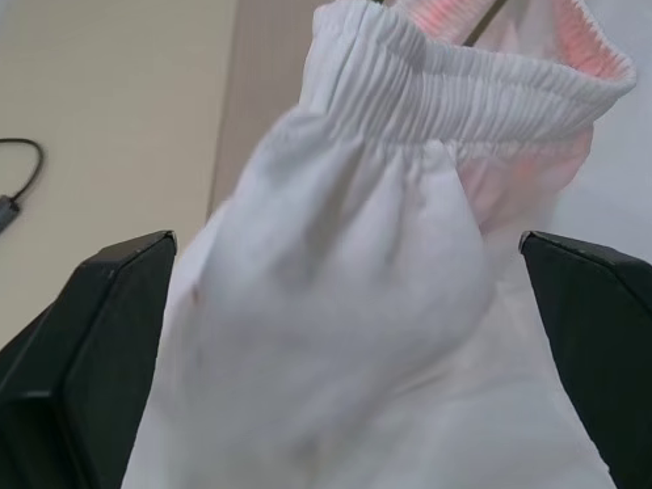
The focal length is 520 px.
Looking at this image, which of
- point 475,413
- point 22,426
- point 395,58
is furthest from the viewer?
point 475,413

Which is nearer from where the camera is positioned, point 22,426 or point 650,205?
point 22,426

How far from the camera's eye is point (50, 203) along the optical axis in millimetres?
449

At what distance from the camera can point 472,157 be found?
131 millimetres

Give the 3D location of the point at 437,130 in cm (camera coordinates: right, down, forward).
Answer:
(2.6, -2.7, 12.2)

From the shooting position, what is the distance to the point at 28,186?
477 mm

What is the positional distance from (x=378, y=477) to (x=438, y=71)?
0.18 metres

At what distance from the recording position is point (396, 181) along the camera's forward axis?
11.9 cm

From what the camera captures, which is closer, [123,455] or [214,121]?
[123,455]

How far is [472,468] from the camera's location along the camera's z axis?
22.2 cm

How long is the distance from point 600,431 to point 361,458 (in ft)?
0.55

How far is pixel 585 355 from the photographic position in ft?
0.29

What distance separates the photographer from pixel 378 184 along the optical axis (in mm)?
116

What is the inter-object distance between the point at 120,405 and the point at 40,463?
0.01 meters

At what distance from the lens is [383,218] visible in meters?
0.12

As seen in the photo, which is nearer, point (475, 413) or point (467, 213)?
point (467, 213)

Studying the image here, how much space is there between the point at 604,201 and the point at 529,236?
0.18 m

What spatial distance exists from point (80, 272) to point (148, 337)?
1.7 centimetres

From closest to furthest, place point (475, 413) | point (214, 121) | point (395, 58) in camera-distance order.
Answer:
point (395, 58) < point (475, 413) < point (214, 121)

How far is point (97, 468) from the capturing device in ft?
0.22

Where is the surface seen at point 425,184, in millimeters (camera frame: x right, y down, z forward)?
(24, -15, 125)

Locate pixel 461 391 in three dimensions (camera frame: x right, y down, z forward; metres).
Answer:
(0.061, 0.066, 0.239)

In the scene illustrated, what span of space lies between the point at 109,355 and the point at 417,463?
0.638 ft
